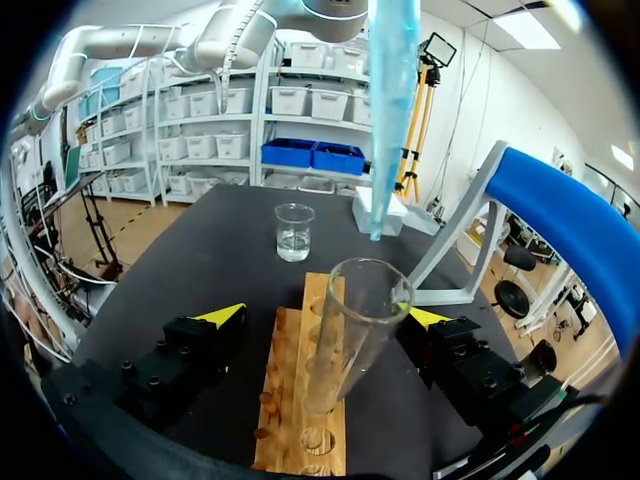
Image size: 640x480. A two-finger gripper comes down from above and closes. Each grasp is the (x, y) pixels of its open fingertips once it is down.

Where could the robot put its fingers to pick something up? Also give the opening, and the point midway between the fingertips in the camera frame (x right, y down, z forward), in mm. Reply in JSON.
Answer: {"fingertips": [[268, 225], [318, 228]], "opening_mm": 87, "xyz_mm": [-52, -11, 353]}

